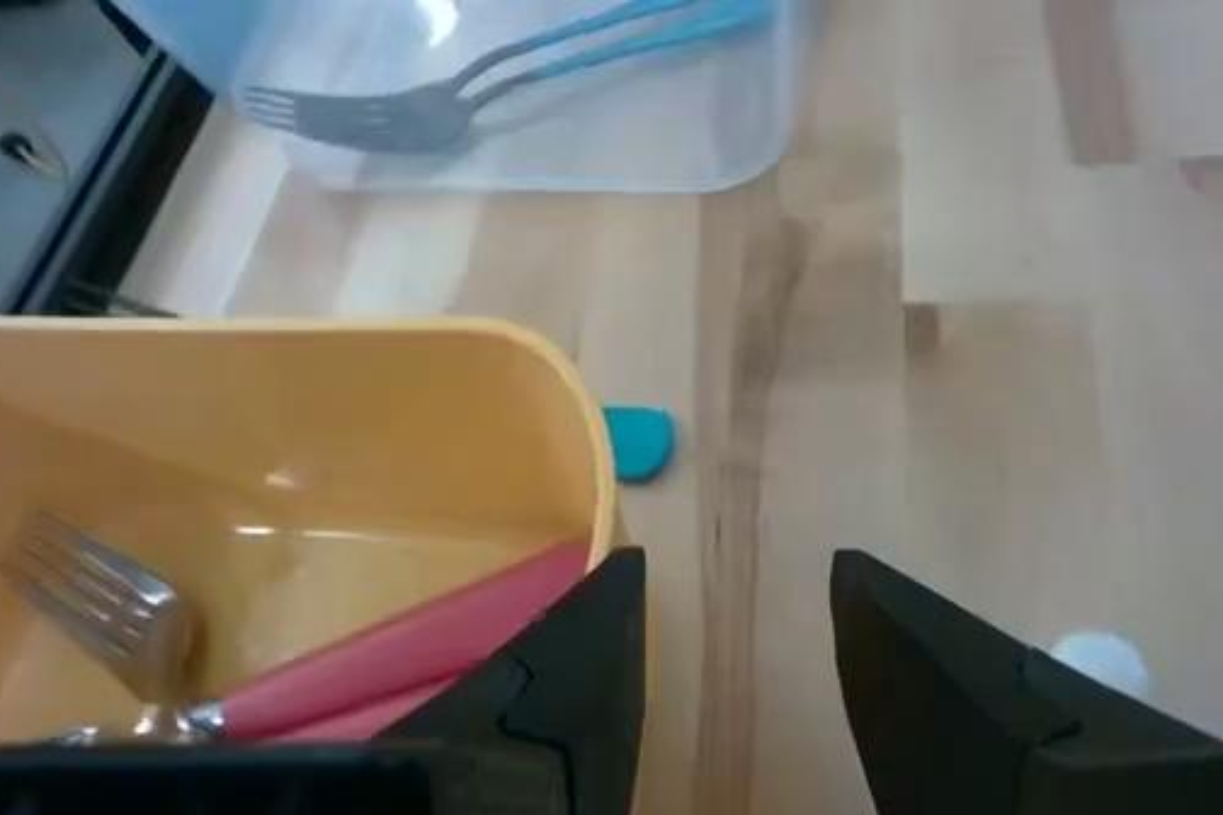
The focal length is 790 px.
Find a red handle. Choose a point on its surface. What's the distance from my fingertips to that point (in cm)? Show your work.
Where the fingertips would meet: pixel (742, 581), depth ≈ 11.0 cm
Red handle: pixel (437, 639), depth ≈ 17.2 cm
Forward = object depth − fingertip depth = 17.2 − 11.0 = 6.2 cm
Right of the fingertips ≈ -6.1 cm
Down from the fingertips ≈ 2.4 cm
Straight-line distance = √(forward² + right² + down²) = √(6.2² + (-6.1)² + 2.4²) = 9.0 cm
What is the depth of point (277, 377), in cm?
15.2
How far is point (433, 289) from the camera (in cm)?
24.4
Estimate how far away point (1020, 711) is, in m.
0.063
